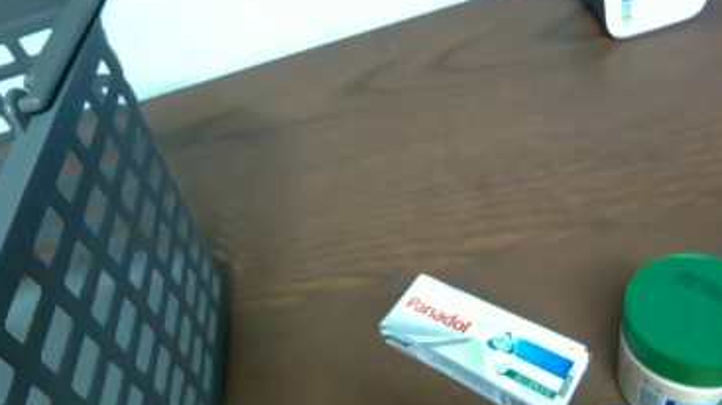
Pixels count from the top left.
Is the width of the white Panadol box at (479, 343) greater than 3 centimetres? Yes
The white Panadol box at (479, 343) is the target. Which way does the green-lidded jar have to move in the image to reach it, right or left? Left
